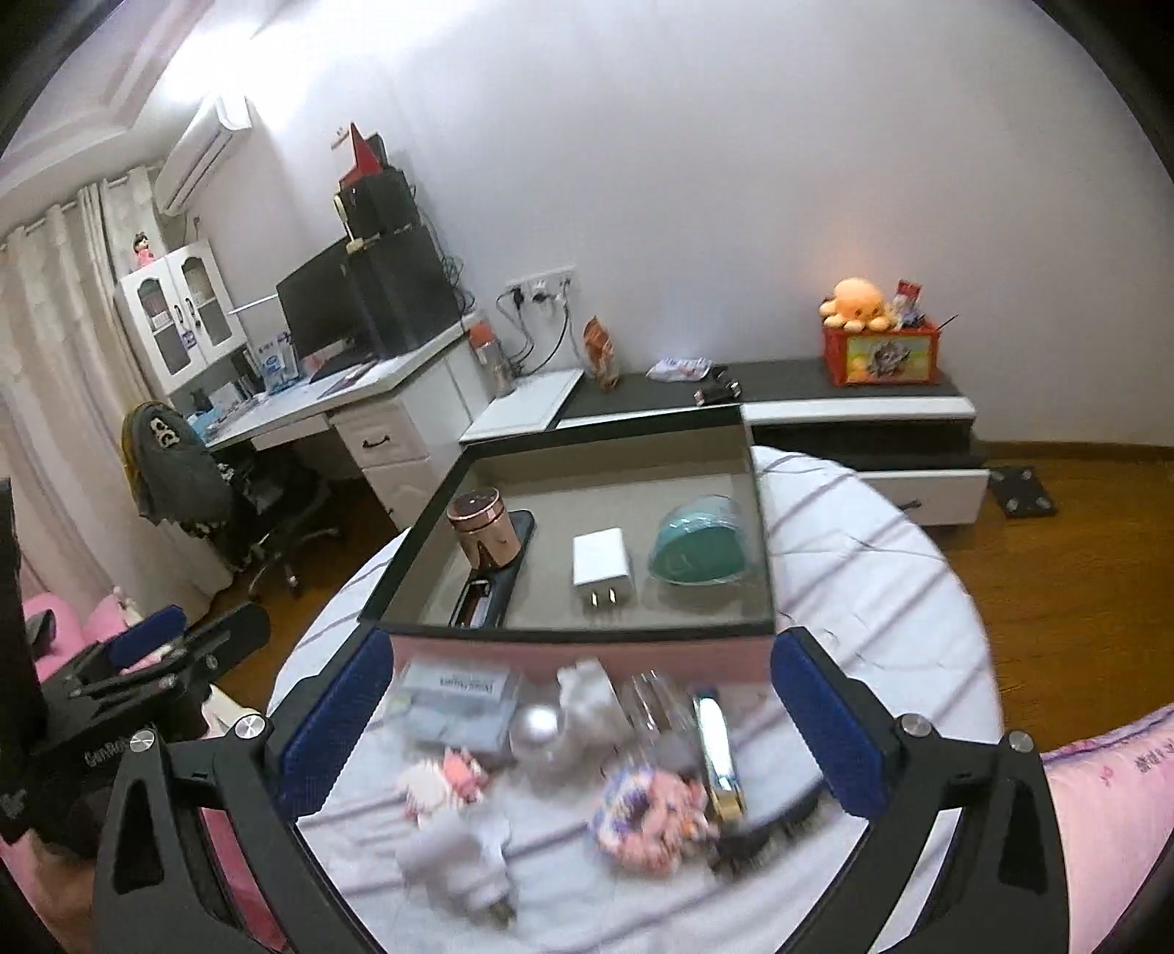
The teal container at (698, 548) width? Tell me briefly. The teal container at (698, 548): about 6 centimetres.
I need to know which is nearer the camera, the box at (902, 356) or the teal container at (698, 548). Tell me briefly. The teal container, I think.
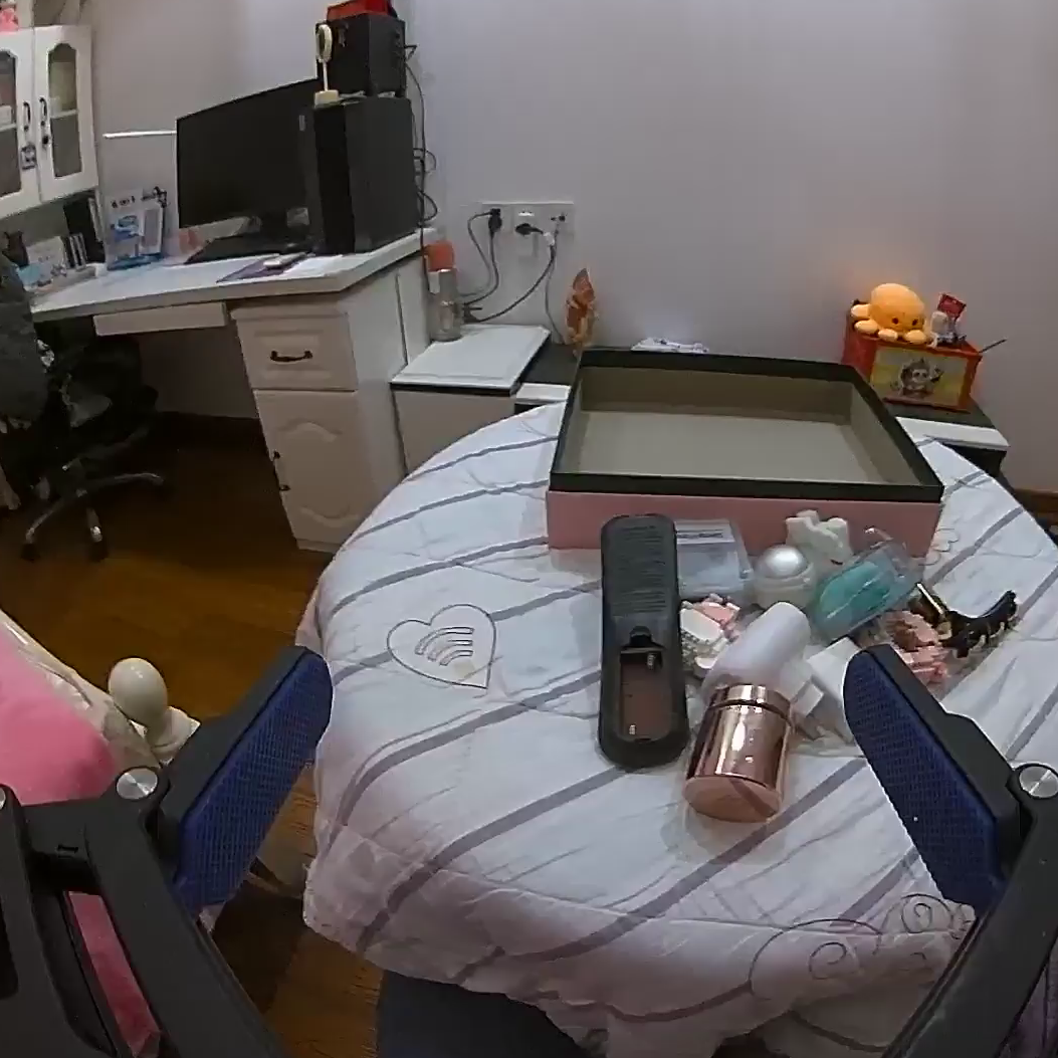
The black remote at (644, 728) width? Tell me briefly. The black remote at (644, 728): about 4 centimetres.
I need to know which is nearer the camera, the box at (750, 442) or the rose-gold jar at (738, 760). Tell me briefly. The rose-gold jar, I think.
